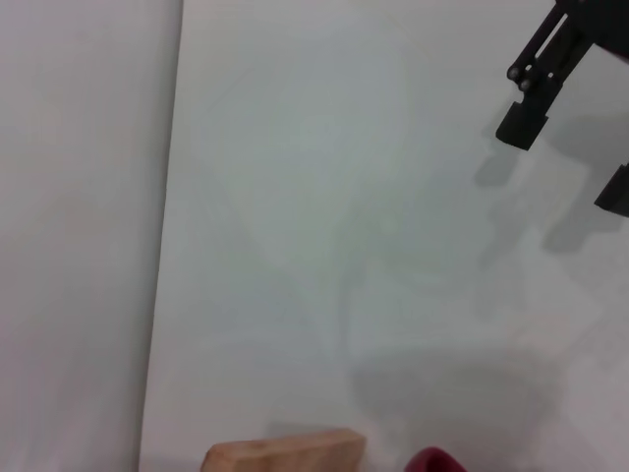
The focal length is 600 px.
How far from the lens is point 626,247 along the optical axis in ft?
0.901

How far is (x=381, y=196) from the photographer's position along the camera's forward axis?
321mm

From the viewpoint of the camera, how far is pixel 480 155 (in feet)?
0.992

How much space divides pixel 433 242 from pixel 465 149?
50 millimetres

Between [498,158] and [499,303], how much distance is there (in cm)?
7.1

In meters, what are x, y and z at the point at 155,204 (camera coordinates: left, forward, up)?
(0.101, 0.398, 0.023)

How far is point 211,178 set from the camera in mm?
377

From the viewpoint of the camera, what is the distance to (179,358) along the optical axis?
1.181ft

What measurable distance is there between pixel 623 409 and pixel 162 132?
315mm

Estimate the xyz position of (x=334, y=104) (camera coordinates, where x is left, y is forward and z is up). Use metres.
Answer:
(-0.015, 0.346, 0.078)

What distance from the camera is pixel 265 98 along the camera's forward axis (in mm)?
370

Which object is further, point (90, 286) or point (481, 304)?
point (90, 286)

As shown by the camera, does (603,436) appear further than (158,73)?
No

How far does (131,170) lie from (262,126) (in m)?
0.106

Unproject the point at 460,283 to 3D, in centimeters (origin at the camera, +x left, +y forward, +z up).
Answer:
(-7.5, 29.5, -2.2)

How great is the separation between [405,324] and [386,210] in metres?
0.061

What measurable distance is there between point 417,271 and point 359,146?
0.079 meters

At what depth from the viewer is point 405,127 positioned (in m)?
0.323

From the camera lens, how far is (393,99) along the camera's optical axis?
0.330m

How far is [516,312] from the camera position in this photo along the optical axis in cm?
28.6

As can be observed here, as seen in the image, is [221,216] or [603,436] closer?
[603,436]
